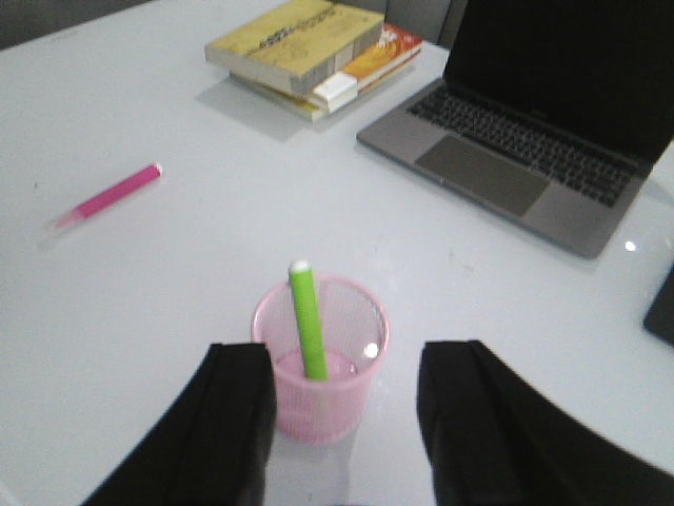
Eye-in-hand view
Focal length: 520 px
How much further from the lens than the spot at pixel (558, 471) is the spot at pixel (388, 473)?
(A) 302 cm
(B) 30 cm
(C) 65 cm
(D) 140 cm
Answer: B
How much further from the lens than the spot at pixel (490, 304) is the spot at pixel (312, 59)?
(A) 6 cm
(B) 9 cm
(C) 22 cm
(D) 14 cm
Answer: D
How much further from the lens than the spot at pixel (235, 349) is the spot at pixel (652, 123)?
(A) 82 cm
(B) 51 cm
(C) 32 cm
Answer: B
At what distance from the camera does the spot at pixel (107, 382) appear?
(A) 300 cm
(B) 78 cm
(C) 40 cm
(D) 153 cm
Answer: C
